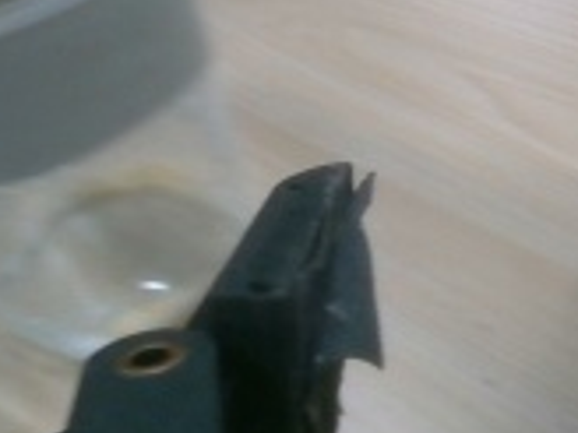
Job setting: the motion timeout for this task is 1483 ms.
Which is nearer in depth, the spot at 33,392 or the jar seen at 37,79? Tell me briefly.
Answer:
Closer: the jar seen at 37,79
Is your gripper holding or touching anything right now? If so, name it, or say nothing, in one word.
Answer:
Nothing
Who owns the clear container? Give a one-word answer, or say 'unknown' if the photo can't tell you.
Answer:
Unknown
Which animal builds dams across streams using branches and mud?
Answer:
The beaver
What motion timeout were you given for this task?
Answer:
The motion timeout is 1483 ms.
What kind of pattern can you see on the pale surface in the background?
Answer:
It has a light wood-grain pattern with soft streaks.
